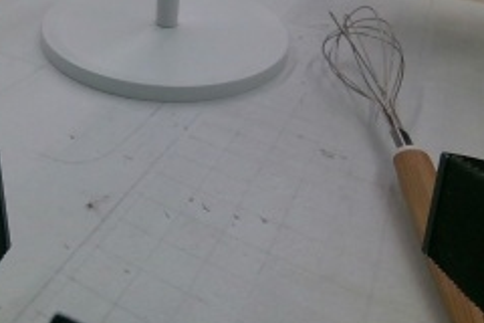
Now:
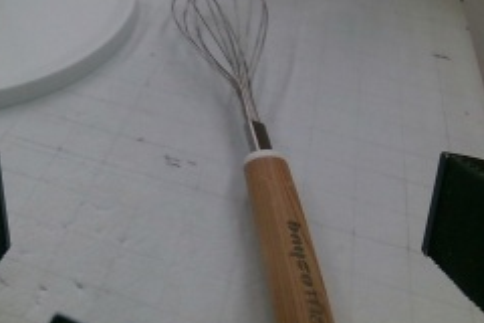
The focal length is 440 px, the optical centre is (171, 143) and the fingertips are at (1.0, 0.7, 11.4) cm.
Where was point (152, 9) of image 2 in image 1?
[299, 52]
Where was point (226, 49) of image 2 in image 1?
[370, 81]
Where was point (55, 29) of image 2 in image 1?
[229, 54]
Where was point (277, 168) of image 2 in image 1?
[424, 158]
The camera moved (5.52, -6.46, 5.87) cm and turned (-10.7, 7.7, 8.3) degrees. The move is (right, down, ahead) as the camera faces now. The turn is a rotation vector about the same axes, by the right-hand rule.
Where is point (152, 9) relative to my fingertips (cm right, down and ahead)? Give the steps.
Match in image 1: (299, 52)
Lens distortion: small
With the camera's turn undone = (299, 52) rotated by (10.7, -7.7, -8.3) degrees = (222, -48)
Shift in x = 222 - 152 = 70 px
Pixels from centre = 222 - 171 = 51 px
Depth = (focal length * move right - pixels from centre * move ahead) / shift = (440 * 5.52 - 51 * 5.87) / 70 = (2428.8 - 299.37) / 70 = 2129.43 / 70 = 30.4 cm
Right of the camera = (x - centre x) * depth / focal length = (152 - 171) * 30.4 / 440 = -1.3 cm
Down from the camera = (y - centre y) * depth / focal length = (9 - 143) * 30.4 / 440 = -9.3 cm
From the fingertips = (right, down, depth) - fingertips = (-1.3, -9.3, 30.4) - (1.0, 0.7, 11.4) = (-2.3, -10.0, 19.0) cm
Would the fingertips close on that exact spot? no
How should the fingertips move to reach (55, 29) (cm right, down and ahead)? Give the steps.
Match in image 1: (229, 54)
Lens distortion: small
With the camera's turn undone = (229, 54) rotated by (10.7, -7.7, -8.3) degrees = (151, -39)
Shift in x = 151 - 55 = 96 px
Pixels from centre = 151 - 171 = -20 px
Depth = (focal length * move right - pixels from centre * move ahead) / shift = (440 * 5.52 - (-20) * 5.87) / 96 = (2428.8 - (-117.4)) / 96 = 2546.2 / 96 = 26.5 cm
Right of the camera = (x - centre x) * depth / focal length = (55 - 171) * 26.5 / 440 = -7.0 cm
Down from the camera = (y - centre y) * depth / focal length = (29 - 143) * 26.5 / 440 = -6.9 cm
From the fingertips = (right, down, depth) - fingertips = (-7.0, -6.9, 26.5) - (1.0, 0.7, 11.4) = (-8.0, -7.6, 15.1) cm
Would the fingertips close on that exact spot? no
